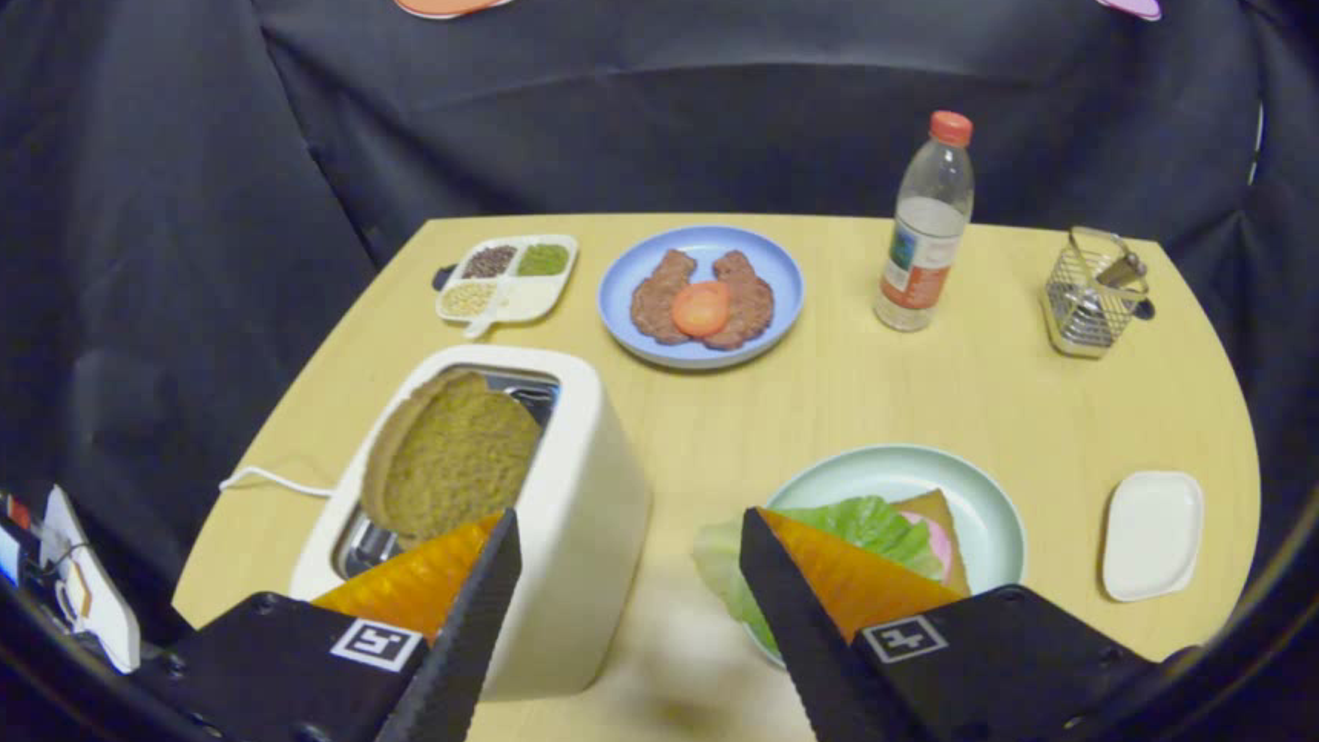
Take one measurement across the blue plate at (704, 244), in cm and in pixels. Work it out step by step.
True size ≈ 20.9 cm
Edge pixels: (600, 297), (802, 297)
Apparent size = 802 - 600 = 202 px
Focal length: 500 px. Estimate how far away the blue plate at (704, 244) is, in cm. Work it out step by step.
Depth = focal length · true size / apparent size = 500 · 20.9 / 202 = 51.7 cm
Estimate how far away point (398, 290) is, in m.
0.62
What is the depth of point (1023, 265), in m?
0.47
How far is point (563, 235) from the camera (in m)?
0.63
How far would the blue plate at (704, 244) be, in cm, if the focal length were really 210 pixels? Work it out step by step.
Depth = focal length · true size / apparent size = 210 · 20.9 / 202 = 21.7 cm
